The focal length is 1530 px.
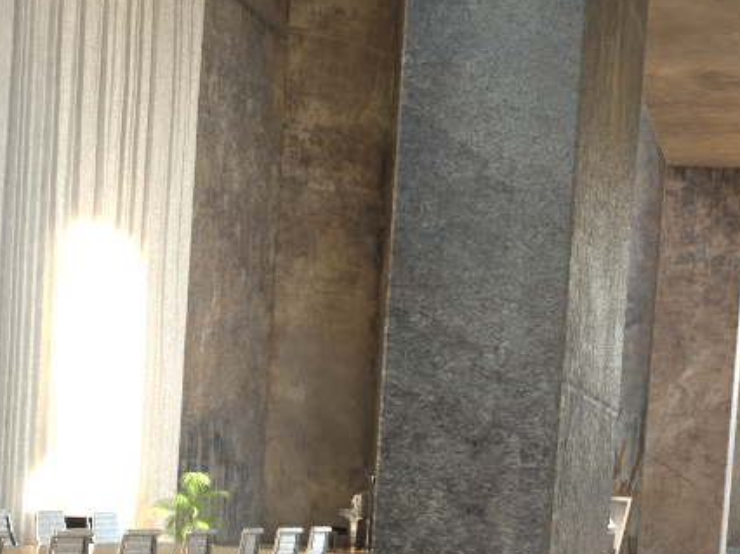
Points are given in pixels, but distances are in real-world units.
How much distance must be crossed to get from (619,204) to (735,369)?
22.9ft

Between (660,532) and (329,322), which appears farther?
(329,322)

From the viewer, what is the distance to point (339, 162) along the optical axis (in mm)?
27430

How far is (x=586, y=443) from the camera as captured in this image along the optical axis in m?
4.10

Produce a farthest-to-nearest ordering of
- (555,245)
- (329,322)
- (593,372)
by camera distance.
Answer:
(329,322)
(593,372)
(555,245)

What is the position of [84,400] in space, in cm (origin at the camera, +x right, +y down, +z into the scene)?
(-361, 157, 1980)

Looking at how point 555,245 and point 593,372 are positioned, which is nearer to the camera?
point 555,245

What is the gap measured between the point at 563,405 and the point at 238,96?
860 inches

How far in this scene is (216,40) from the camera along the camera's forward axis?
2432 cm

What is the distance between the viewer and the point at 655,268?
2634 centimetres

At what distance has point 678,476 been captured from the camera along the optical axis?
1106 cm

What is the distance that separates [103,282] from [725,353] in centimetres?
1094

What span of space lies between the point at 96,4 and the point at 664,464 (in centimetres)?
1158

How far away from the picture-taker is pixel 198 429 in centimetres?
2367

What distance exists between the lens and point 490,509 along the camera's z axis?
3662mm

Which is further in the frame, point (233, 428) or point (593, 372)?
point (233, 428)

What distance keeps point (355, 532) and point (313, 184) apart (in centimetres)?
645

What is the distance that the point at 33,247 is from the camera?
18.6m

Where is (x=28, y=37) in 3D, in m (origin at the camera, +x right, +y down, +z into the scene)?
(-3.79, -2.58, 18.52)

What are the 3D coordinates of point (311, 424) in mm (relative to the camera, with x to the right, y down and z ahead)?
(-1019, 2527, 26705)

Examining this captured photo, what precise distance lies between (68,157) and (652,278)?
10.9m

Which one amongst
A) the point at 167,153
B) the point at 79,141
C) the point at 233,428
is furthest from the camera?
the point at 233,428

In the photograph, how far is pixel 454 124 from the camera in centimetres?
383
